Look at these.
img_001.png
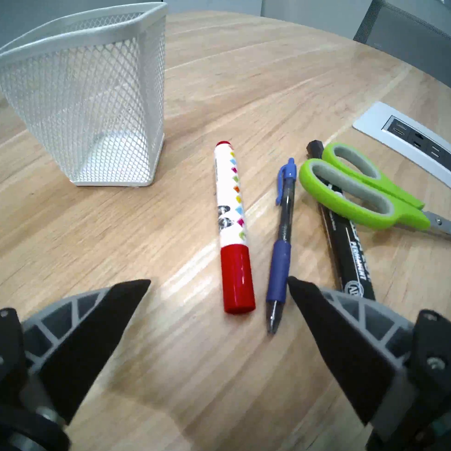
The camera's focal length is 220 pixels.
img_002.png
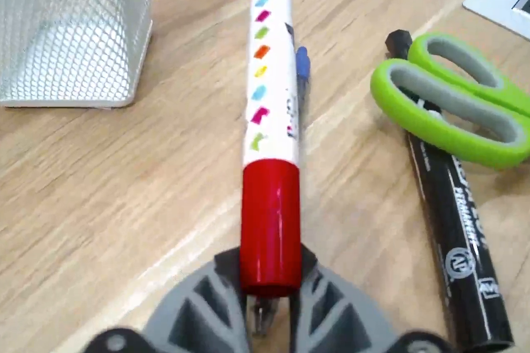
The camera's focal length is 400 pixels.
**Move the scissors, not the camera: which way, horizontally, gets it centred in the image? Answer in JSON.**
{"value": "left"}

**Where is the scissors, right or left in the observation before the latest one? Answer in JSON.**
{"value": "right"}

